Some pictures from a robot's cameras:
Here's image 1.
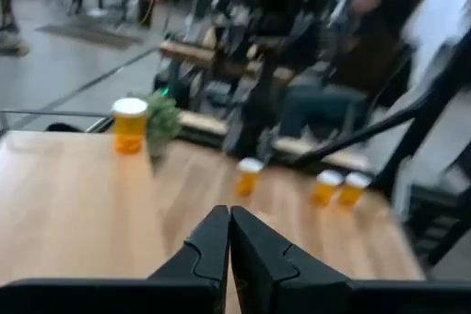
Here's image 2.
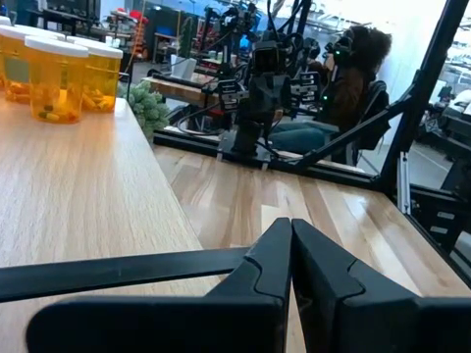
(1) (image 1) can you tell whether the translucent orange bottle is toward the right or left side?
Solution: left
